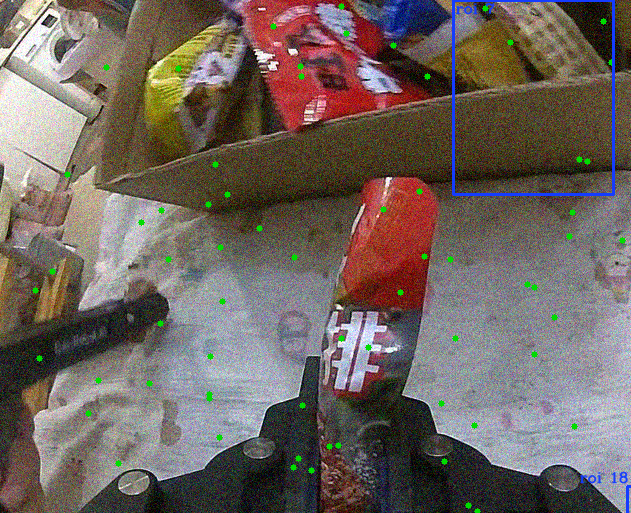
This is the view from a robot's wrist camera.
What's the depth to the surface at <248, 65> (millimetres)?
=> 196 millimeters
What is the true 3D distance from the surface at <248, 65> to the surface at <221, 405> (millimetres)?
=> 181 millimeters
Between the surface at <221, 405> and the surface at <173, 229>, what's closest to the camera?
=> The surface at <221, 405>
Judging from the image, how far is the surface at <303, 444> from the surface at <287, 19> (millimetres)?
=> 164 millimeters
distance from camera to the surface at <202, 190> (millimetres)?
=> 223 millimeters
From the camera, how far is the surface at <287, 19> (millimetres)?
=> 160 millimeters
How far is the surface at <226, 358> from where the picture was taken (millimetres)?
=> 224 millimeters
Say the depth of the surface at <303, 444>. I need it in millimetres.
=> 80 millimeters
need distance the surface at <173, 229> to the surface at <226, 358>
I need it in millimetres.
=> 120 millimeters
